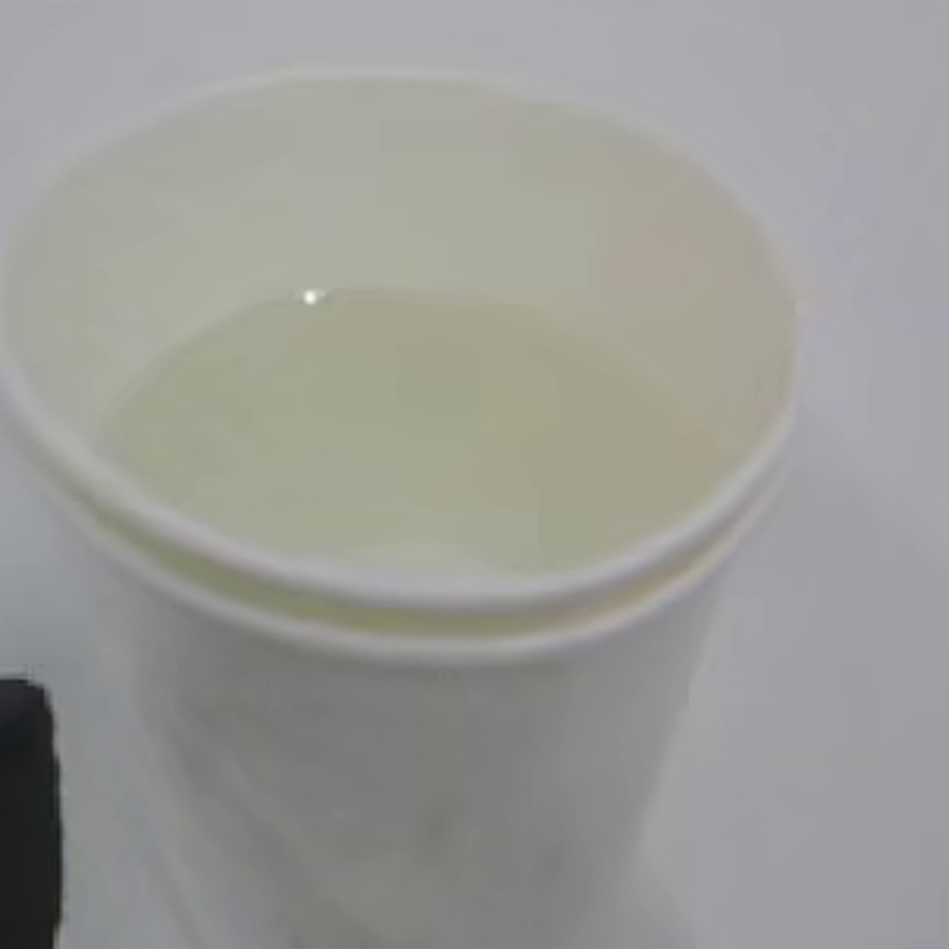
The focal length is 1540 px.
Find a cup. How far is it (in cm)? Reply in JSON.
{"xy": [408, 734], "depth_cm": 19.0}
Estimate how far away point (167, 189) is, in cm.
28.6
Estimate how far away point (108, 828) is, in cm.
17.8
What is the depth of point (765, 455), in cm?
23.2
